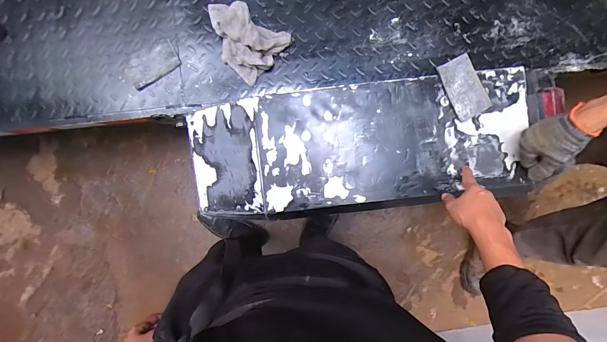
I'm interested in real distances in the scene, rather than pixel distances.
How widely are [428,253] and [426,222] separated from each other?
0.401ft

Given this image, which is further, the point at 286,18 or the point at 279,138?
the point at 286,18

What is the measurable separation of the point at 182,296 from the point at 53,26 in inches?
27.52

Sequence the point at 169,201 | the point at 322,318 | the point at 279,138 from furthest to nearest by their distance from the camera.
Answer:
the point at 169,201 > the point at 279,138 > the point at 322,318

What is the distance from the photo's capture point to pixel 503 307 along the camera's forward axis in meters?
0.400

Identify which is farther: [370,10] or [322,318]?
[370,10]

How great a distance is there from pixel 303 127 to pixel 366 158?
138mm

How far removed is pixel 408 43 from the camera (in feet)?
2.417

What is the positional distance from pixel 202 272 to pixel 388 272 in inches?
38.61

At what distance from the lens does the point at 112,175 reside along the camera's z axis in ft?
4.260

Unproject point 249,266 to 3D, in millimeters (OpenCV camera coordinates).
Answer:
(-74, 131, 445)

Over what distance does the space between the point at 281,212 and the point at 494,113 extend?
46.2 cm

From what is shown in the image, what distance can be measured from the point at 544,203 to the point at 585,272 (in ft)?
1.069

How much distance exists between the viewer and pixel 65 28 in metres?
0.745

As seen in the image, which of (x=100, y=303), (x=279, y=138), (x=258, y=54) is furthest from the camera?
(x=100, y=303)

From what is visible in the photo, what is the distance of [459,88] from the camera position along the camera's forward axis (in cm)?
62.8

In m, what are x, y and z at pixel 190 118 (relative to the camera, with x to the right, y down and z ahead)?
(-0.257, -0.120, 0.738)

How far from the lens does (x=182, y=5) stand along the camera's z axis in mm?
733

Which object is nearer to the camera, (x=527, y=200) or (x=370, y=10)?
(x=370, y=10)

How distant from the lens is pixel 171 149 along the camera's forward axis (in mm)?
1265

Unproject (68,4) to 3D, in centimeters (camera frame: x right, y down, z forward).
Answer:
(-54.6, -38.8, 75.5)

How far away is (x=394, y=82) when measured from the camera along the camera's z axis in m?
0.633

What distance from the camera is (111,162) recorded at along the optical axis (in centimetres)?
130.5
